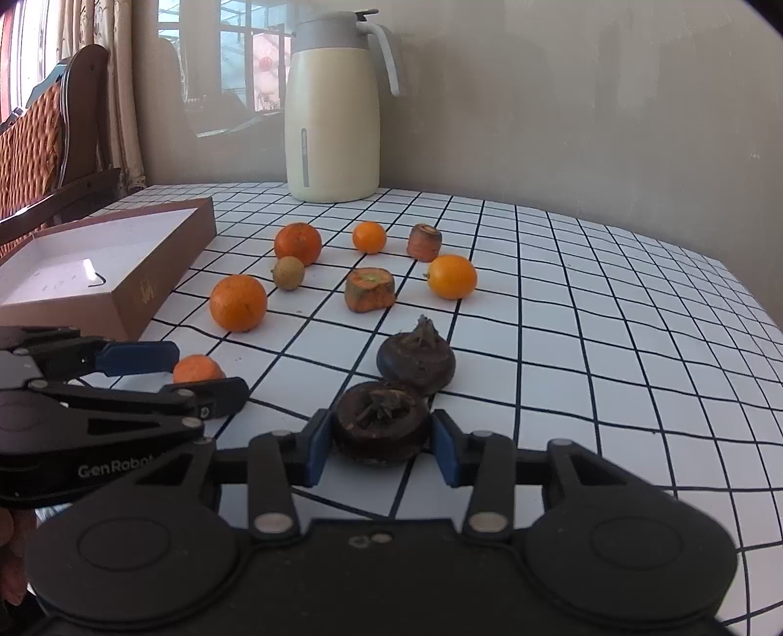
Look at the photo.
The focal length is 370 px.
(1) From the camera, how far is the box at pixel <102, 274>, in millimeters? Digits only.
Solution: 311
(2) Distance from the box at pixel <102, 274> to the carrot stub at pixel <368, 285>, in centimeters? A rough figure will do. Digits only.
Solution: 31
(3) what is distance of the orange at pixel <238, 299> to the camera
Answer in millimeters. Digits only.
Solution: 220
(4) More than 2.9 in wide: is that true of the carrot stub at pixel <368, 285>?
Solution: no
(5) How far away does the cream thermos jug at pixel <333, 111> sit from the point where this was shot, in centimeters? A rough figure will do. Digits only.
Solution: 39
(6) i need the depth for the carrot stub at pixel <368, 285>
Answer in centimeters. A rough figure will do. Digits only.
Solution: 24
